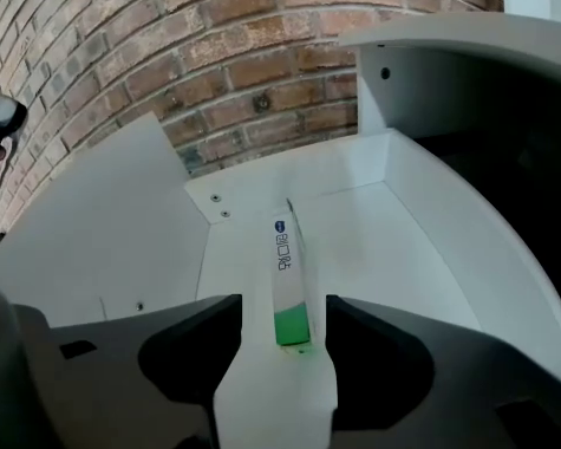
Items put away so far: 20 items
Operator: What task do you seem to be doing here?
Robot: Picking up or placing an item in a drawer
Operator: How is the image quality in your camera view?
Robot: The image is a little soft and strongly curved by a wide-angle lens, with dark shadow on the right.
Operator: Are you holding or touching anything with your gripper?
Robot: The fingers are open on either side of a slim white and green box, and they don't appear to be gripping it.
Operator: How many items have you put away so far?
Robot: 20 items
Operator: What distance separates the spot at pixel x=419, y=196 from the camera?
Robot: 0.176 m
